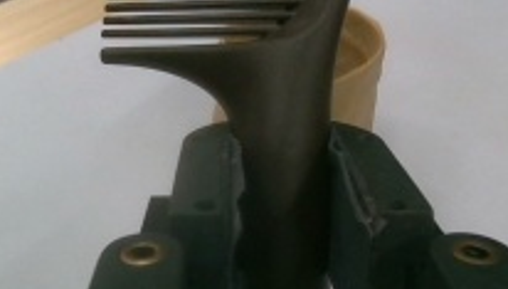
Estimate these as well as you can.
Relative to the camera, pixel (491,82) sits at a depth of 0.363 metres.
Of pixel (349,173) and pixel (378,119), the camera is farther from pixel (378,119).
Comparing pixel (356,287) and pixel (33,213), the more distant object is pixel (33,213).
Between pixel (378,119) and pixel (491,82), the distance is 0.097 metres.
